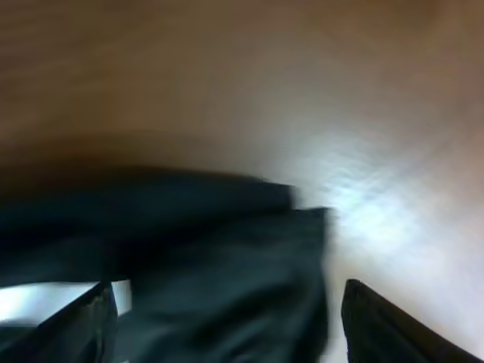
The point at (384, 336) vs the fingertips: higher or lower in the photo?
Lower
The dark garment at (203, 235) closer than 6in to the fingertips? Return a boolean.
True
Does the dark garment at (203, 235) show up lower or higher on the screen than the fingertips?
Higher
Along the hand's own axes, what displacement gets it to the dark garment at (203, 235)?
0.6in left, 1.5in down and 3.3in forward
